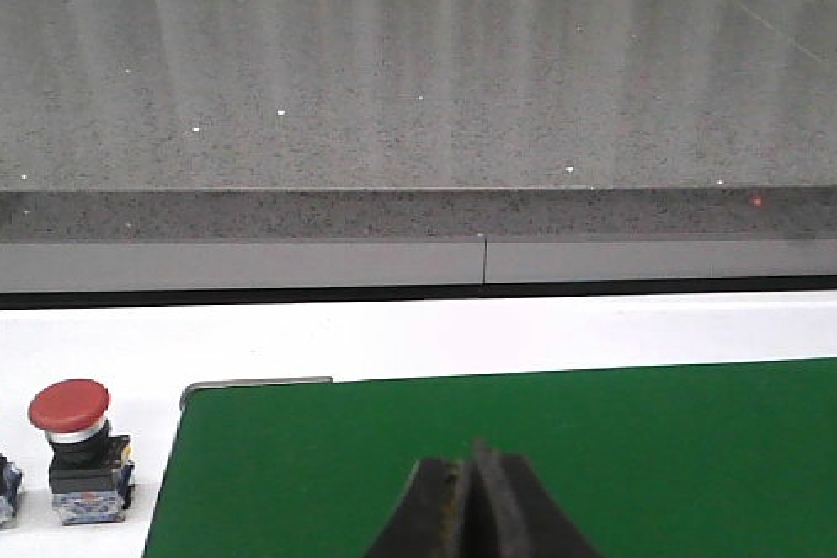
would the red button seen at (69, 405) be more than 0.02 m across
Return a boolean. Answer: true
